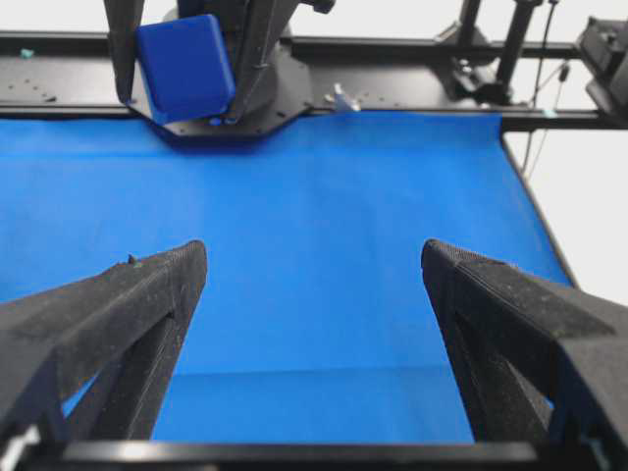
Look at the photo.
For this image, determine the depth of point (363, 246). Report lengths in centimeters.
Answer:
57.7 centimeters.
Determine the distance from point (198, 424) to point (51, 207). Report lengths in centimeters.
Answer:
My estimate is 27.0 centimeters.
Based on this photo, what's the distance between point (363, 246) and point (65, 217)? Report lengths in centimeters.
Answer:
About 27.8 centimeters, straight-line.
I'd like the distance from the camera to point (198, 424). Report lengths in centimeters.
Answer:
That's 44.1 centimeters.
